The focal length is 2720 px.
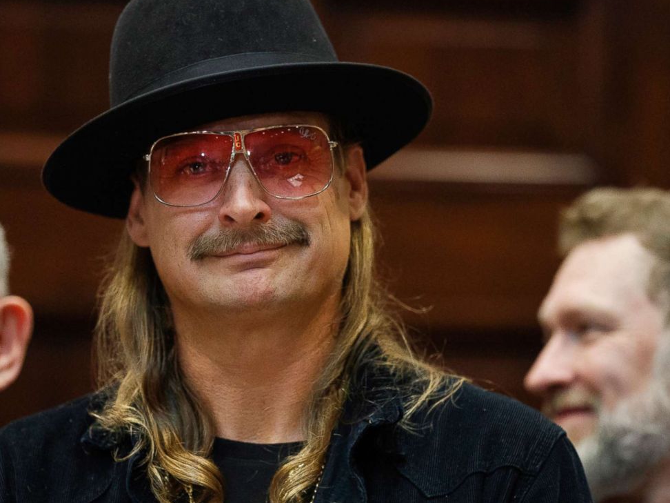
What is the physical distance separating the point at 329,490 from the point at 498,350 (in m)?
2.99

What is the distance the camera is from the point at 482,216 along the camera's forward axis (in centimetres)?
720

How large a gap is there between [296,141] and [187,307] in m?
0.35

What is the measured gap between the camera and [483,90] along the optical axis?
7.27 metres

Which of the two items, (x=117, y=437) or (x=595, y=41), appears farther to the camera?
(x=595, y=41)

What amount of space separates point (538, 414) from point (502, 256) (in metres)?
2.81

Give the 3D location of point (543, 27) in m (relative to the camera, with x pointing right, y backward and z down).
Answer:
(0.56, -7.34, -0.60)

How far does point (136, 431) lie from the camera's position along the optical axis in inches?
177

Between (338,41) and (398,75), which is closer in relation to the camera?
(398,75)

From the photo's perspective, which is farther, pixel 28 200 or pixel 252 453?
pixel 28 200

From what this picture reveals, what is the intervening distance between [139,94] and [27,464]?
637mm

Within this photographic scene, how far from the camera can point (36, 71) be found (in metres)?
7.04

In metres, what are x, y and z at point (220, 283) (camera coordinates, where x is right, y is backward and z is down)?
(-0.18, -4.36, 0.05)

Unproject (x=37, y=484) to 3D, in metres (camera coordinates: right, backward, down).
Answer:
(-0.49, -4.45, 0.38)

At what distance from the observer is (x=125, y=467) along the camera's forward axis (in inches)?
176

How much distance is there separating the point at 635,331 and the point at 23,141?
175 centimetres

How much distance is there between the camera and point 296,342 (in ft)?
15.0

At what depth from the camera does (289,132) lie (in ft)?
14.6

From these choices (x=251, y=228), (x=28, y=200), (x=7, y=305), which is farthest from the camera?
(x=28, y=200)

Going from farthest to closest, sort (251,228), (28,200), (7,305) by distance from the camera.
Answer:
(28,200)
(7,305)
(251,228)

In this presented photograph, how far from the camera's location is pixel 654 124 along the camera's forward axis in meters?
7.27

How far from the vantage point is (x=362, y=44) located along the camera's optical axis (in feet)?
23.5

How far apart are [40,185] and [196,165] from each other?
8.32 feet
